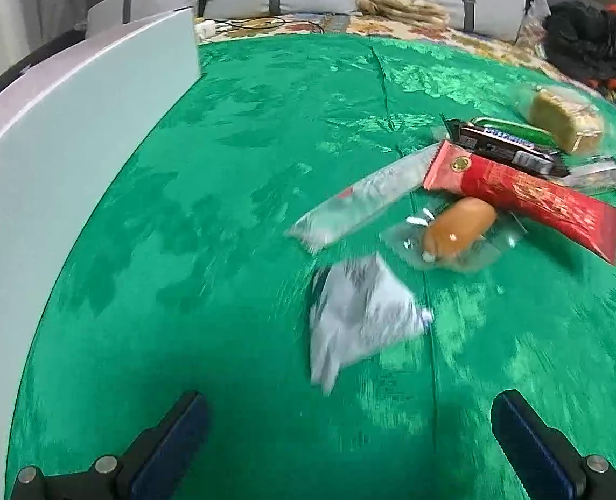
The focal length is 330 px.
please estimate depth for the point at [515, 72]
A: 68.8cm
B: 42.8cm
B
How big is the depth gap between the point at [201, 121] and the point at [345, 270]?
A: 57.4cm
B: 16.1cm
C: 30.4cm
D: 108.5cm
B
distance from the point at [299, 301] to the point at [345, 270]?
A: 4.2cm
B: 2.3cm
C: 7.6cm
D: 1.3cm
A
Which one is closer to the lens, the point at [299, 301] or the point at [103, 498], in this image?
A: the point at [299, 301]
B: the point at [103, 498]
B
